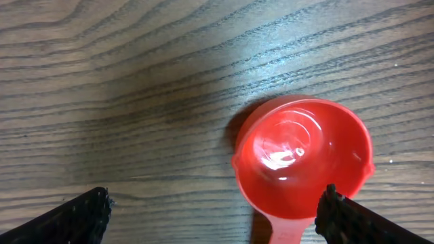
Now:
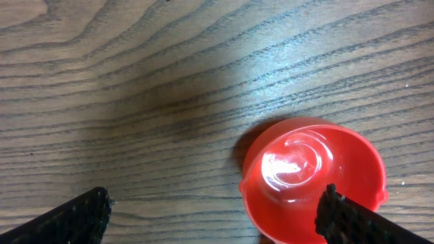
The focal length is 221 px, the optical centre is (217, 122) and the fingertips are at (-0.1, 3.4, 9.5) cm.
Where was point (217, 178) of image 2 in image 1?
[210, 158]
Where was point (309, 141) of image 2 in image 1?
[300, 120]
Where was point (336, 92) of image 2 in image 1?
[326, 72]
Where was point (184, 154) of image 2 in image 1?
[177, 135]
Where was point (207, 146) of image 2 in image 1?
[201, 126]
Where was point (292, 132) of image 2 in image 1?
[282, 106]
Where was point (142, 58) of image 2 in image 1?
[134, 38]
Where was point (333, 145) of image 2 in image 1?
[323, 122]
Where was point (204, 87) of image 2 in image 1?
[197, 67]
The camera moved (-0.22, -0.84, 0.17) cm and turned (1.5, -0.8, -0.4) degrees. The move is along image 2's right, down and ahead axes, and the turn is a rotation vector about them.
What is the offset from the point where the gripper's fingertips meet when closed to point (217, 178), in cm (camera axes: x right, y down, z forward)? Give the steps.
In image 1: (210, 158)
Lens distortion: small
With the camera's turn undone = (210, 158) rotated by (-1.5, 0.8, 0.4) degrees = (213, 164)
Shift in y = 164 - 178 = -14 px
Pixels from centre = 164 - 122 = 42 px
Depth = (focal length · move down - pixels from centre · move ahead) / shift = (221 · (-0.84) - 42 · 0.17) / (-14) = (-185.64 - 7.14) / (-14) = -192.78 / (-14) = 13.8 cm
Right of the camera = (x - centre x) · depth / focal length = (217 - 217) · 13.8 / 221 = 0.0 cm
Down from the camera = (y - centre y) · depth / focal length = (178 - 122) · 13.8 / 221 = 3.5 cm
Offset = (right, down, depth) - fingertips = (0.0, 3.5, 13.8) - (-0.1, 3.4, 9.5) = (0.1, 0.1, 4.3) cm
Between the fingers? no
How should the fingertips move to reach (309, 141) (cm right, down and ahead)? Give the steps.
In image 1: (300, 120)
Lens distortion: small
With the camera's turn undone = (300, 120) rotated by (-1.5, 0.8, 0.4) degrees = (304, 126)
Shift in y = 126 - 141 = -15 px
Pixels from centre = 126 - 122 = 4 px
Depth = (focal length · move down - pixels from centre · move ahead) / shift = (221 · (-0.84) - 4 · 0.17) / (-15) = (-185.64 - 0.68) / (-15) = -186.32 / (-15) = 12.4 cm
Right of the camera = (x - centre x) · depth / focal length = (309 - 217) · 12.4 / 221 = 5.2 cm
Down from the camera = (y - centre y) · depth / focal length = (141 - 122) · 12.4 / 221 = 1.1 cm
Offset = (right, down, depth) - fingertips = (5.2, 1.1, 12.4) - (-0.1, 3.4, 9.5) = (5.3, -2.3, 2.9) cm
Between the fingers? no
